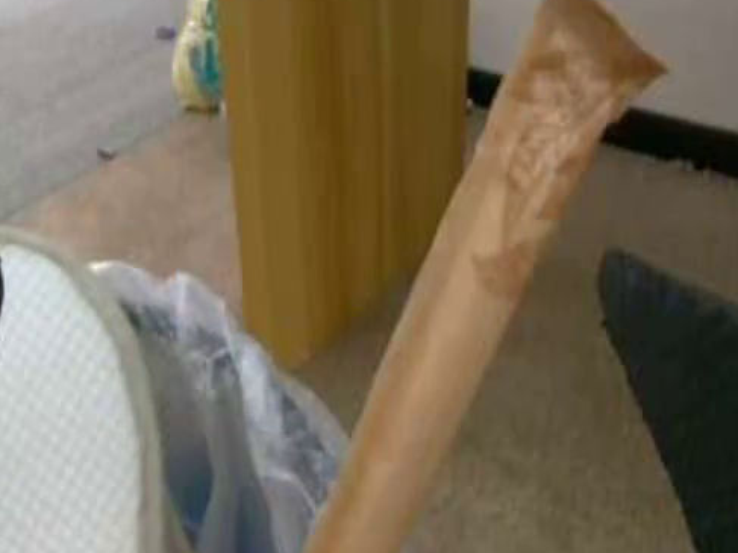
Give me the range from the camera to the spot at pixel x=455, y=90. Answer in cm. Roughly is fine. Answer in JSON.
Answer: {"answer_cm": 97}
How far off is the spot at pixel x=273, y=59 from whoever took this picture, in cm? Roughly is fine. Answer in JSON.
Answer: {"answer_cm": 69}
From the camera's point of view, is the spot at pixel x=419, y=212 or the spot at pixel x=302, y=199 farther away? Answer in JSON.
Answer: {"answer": "spot at pixel x=419, y=212"}
